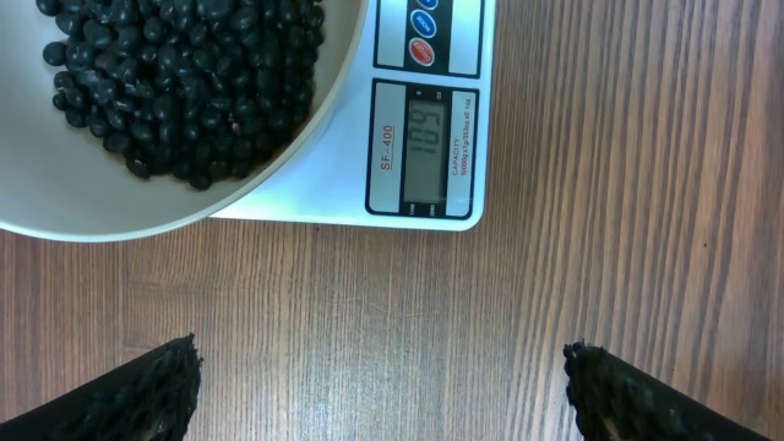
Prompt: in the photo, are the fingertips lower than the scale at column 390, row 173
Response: yes

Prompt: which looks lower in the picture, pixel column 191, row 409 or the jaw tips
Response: pixel column 191, row 409

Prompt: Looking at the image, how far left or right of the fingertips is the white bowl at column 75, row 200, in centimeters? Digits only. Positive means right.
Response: -11.6

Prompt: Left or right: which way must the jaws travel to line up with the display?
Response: right

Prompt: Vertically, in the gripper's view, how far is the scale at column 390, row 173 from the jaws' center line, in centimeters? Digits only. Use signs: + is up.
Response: 0.6

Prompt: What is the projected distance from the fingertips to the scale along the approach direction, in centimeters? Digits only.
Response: 12.0

